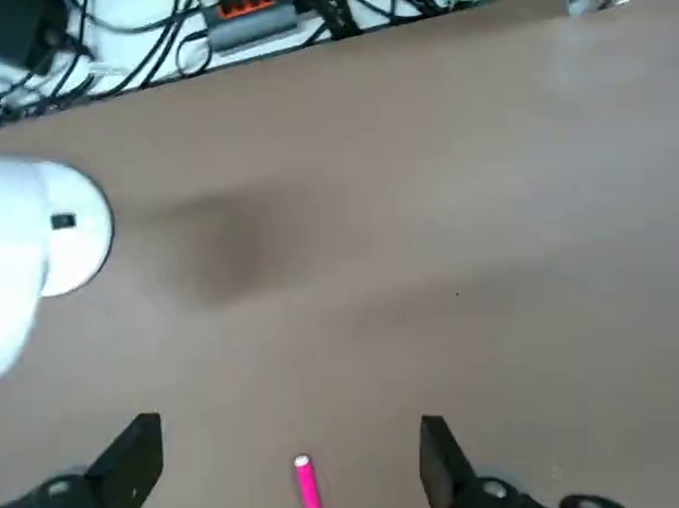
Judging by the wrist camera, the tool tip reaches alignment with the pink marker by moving down.
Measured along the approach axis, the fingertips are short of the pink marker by 0.292 m.
